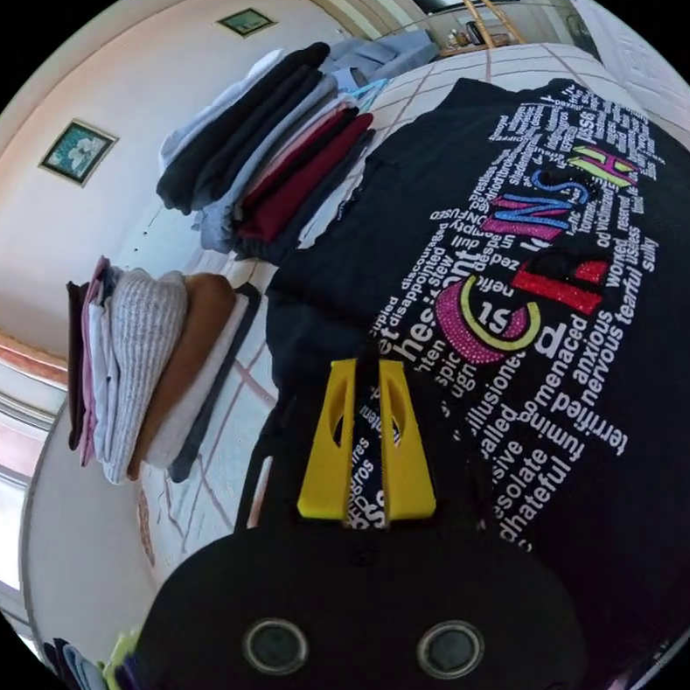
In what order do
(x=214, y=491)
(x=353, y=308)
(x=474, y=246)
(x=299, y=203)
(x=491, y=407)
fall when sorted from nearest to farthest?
(x=491, y=407), (x=474, y=246), (x=353, y=308), (x=214, y=491), (x=299, y=203)

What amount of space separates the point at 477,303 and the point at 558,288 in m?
0.06

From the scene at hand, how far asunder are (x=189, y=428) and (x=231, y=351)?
155mm

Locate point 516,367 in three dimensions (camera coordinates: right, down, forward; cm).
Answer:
(10.2, 1.2, 12.4)

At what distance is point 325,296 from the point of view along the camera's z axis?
0.27 metres

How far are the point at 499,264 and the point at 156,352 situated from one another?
41.4 cm

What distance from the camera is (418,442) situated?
3.01 inches

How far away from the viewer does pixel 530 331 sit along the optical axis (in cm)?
12.4

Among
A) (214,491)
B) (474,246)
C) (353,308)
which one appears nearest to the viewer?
(474,246)

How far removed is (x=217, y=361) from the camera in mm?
369

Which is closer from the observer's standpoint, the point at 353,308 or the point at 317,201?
the point at 353,308

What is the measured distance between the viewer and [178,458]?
1.176ft

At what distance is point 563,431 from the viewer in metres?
0.09

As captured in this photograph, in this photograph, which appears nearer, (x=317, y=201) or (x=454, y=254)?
(x=454, y=254)

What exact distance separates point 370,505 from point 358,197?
0.36 meters

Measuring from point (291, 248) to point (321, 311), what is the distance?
0.22 m

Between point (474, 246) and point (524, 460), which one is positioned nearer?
point (524, 460)

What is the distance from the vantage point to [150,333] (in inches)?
11.15

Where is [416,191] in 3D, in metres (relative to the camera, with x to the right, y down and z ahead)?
(0.077, -0.172, 0.238)

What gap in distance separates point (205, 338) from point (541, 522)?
42.8 centimetres

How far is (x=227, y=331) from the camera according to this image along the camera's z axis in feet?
1.22

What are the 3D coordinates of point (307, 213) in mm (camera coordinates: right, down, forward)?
(-66, -227, 392)

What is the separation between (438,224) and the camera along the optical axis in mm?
201
